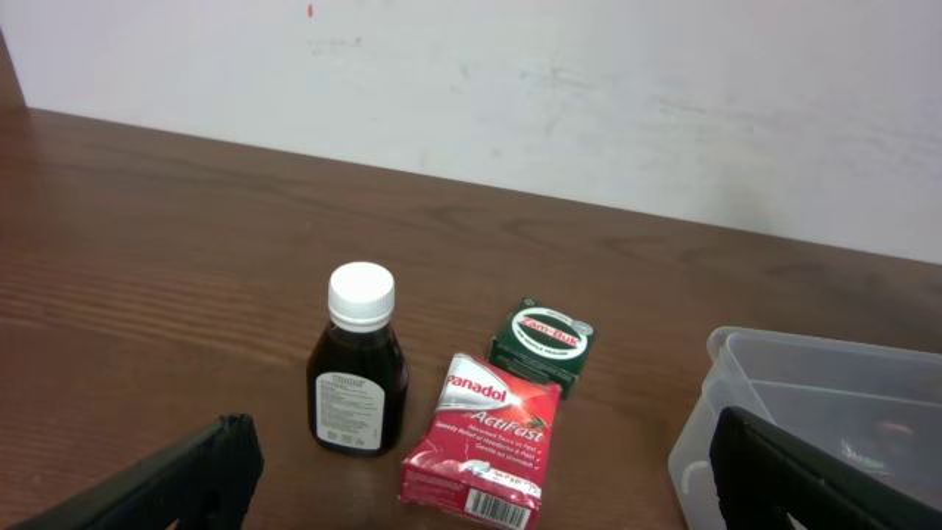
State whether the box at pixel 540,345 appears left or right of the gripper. Right
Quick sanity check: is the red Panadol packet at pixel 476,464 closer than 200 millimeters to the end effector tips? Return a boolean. True
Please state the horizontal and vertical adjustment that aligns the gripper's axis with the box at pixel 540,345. 0.046 meters right / 0.123 meters down
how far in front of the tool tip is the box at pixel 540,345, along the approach 0.203 meters
